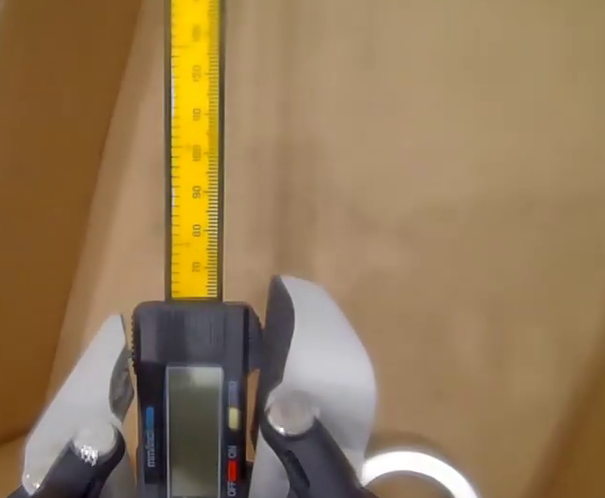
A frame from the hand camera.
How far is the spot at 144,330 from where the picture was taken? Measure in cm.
The spot at 144,330 sits about 10.6 cm away.
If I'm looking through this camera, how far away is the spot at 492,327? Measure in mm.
Its depth is about 172 mm.
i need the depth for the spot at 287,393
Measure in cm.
Depth: 9.1 cm.
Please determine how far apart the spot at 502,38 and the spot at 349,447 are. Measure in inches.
Just about 6.0 in.
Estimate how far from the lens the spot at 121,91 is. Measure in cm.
Around 19.1 cm.
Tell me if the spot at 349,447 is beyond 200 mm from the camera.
no
